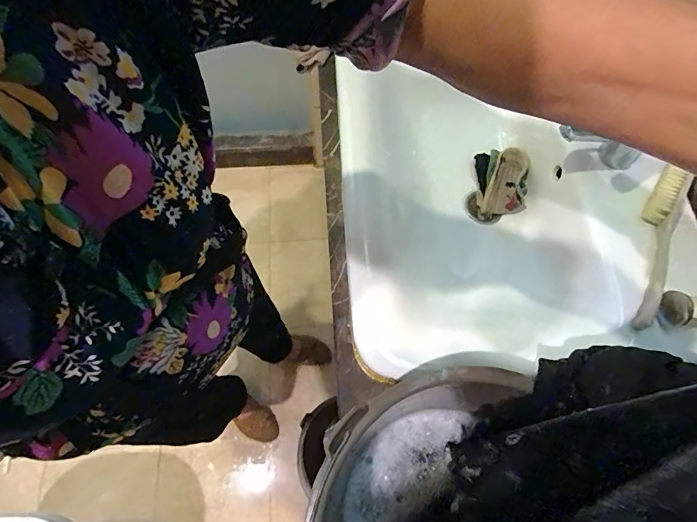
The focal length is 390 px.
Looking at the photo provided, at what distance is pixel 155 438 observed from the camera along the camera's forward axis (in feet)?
1.921

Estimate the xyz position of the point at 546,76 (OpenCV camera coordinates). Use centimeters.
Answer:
(10.1, -9.4, 19.9)

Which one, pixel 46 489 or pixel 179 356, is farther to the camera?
pixel 46 489

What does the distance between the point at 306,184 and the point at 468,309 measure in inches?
39.23

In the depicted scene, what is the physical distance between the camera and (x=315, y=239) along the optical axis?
135.5 cm

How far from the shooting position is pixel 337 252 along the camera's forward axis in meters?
0.570

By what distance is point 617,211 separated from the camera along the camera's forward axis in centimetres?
49.5

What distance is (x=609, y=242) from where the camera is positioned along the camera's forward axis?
477mm

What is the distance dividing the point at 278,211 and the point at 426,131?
80.9 centimetres

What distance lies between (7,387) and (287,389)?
99.0 centimetres

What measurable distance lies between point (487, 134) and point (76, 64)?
61.8 cm

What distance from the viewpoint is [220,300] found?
396 mm

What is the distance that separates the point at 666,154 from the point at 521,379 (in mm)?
218

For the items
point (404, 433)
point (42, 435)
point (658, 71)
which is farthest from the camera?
point (404, 433)

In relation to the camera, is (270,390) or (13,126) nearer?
(13,126)

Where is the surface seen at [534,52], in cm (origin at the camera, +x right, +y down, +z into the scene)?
(9.4, -10.5, 19.6)

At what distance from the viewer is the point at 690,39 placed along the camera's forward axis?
0.157 m

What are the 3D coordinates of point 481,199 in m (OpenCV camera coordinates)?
(0.220, -0.102, 0.644)

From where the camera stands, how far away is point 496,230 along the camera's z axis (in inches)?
24.40

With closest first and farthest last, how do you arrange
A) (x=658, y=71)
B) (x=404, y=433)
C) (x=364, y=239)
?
1. (x=658, y=71)
2. (x=404, y=433)
3. (x=364, y=239)

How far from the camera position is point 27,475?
103.6 cm

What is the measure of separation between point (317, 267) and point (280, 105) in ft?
1.848

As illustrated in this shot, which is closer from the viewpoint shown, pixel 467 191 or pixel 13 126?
pixel 13 126
